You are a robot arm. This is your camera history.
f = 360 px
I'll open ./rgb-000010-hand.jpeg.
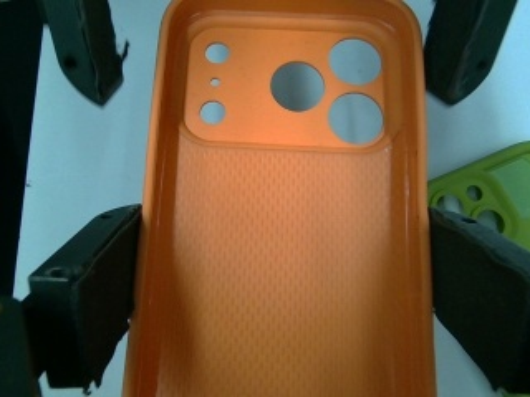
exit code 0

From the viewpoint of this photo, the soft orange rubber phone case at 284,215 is 8.9 centimeters away.
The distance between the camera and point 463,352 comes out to 16.2 centimeters.
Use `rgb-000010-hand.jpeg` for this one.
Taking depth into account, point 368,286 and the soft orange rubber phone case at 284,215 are 2.6 centimeters apart.
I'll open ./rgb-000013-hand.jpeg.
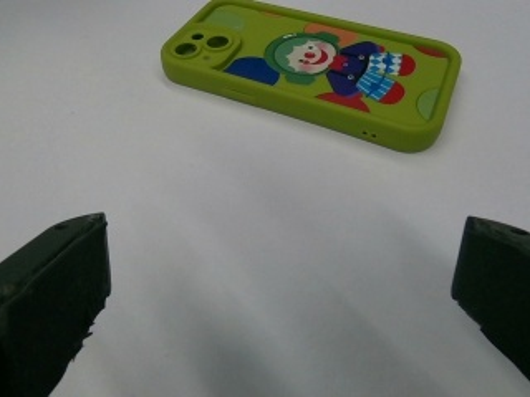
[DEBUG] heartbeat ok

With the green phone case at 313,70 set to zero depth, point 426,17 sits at 4.5 centimeters.
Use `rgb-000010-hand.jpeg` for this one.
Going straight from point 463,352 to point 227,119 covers 14.7 centimeters.
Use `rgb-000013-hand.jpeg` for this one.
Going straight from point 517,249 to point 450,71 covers 13.8 centimeters.
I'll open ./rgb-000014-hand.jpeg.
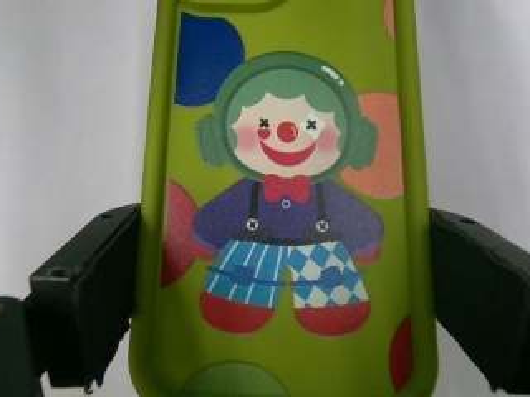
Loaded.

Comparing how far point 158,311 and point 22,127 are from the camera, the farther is point 22,127.
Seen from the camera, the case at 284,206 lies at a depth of 8.3 centimeters.
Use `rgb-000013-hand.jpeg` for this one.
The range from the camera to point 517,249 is 7.1 centimeters.
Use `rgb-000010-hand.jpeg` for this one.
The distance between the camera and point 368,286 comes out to 8.7 centimeters.
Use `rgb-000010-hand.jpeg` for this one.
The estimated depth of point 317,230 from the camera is 8.9 centimeters.
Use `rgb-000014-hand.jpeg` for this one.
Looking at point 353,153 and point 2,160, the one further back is point 2,160.
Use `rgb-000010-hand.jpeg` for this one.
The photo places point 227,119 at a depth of 9.3 centimeters.
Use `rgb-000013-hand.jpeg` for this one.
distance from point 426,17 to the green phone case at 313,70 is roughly 10.1 centimeters
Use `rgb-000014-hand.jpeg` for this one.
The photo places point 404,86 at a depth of 8.9 centimeters.
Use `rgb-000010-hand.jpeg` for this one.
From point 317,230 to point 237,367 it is 3.7 centimeters.
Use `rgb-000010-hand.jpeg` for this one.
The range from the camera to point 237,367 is 8.2 centimeters.
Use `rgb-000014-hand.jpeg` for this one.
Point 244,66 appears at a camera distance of 8.9 centimeters.
